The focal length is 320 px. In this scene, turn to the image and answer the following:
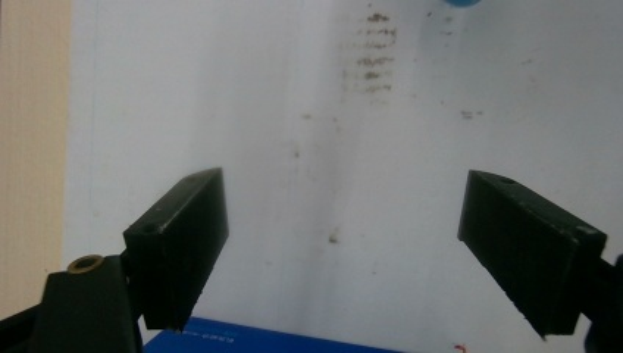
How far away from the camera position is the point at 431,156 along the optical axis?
0.251m

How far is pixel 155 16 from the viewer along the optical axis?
0.888ft

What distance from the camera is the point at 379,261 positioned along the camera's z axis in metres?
0.259

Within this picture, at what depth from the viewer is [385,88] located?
0.253 meters

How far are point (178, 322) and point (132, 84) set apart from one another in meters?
0.264

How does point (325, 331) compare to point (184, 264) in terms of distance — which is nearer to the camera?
point (184, 264)

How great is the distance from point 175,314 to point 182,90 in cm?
23.8

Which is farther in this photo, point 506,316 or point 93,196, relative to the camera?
point 93,196

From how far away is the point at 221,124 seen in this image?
269 millimetres

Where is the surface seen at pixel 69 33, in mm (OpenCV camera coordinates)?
(-214, -127, 280)

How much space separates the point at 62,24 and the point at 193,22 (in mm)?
121

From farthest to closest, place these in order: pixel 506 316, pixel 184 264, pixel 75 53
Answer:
1. pixel 75 53
2. pixel 506 316
3. pixel 184 264

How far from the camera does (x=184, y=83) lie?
0.271 metres

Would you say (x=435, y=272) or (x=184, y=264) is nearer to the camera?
(x=184, y=264)

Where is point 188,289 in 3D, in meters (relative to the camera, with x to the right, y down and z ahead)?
(-0.030, 0.028, 0.078)

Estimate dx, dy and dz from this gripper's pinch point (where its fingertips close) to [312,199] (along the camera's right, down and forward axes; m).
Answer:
(-0.009, 0.011, 0.149)

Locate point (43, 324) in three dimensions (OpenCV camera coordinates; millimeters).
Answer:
(-44, 24, 52)

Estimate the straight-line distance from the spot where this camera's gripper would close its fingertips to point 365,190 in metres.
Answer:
0.148

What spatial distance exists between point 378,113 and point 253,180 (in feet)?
0.379

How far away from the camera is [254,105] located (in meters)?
0.265

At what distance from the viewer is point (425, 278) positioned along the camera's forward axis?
10.07 inches

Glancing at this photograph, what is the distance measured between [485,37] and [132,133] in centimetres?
30.0

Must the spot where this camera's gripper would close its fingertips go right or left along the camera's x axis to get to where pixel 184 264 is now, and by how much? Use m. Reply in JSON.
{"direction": "left", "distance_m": 0.040}

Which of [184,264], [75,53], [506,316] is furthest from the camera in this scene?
[75,53]

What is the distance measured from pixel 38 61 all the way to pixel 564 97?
0.441m

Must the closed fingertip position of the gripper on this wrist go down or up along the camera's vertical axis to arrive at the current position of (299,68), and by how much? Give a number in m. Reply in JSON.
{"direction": "up", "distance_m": 0.096}

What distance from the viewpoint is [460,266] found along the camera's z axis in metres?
0.253
